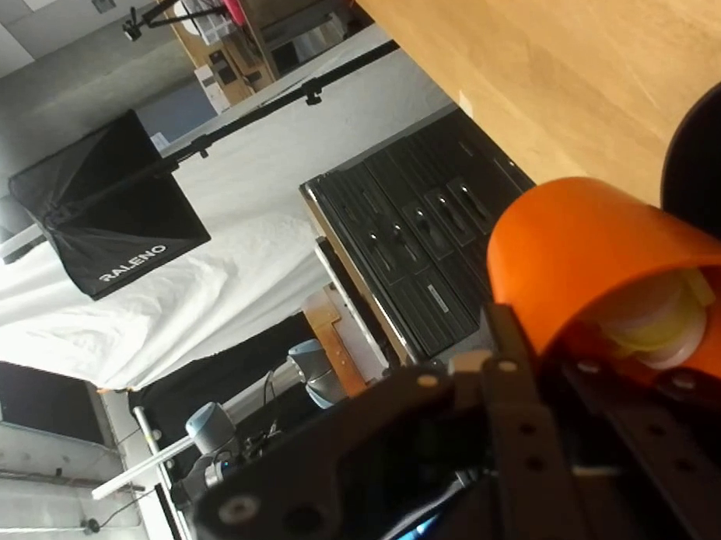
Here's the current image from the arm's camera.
### Which has the larger distance to the camera, point <617, 275> or the orange cup at pixel <575, 239>? Answer in a sentence.
The orange cup at pixel <575, 239> is further away.

### Which has the larger distance to the camera, point <421, 174> or point <352, 345>? Answer in a sentence.
Point <352, 345> is further away.

### Which has the larger distance to the camera, point <148, 284> or point <532, 175>? Answer in a sentence.
Point <148, 284> is further away.

### Which has the larger distance to the camera, point <111, 50> or point <430, 126>? Answer in a sentence.
Point <111, 50> is further away.

### need distance the orange cup at pixel <575, 239> to point <111, 50>
Round it. Tell me briefly.
About 5.9 m, straight-line.

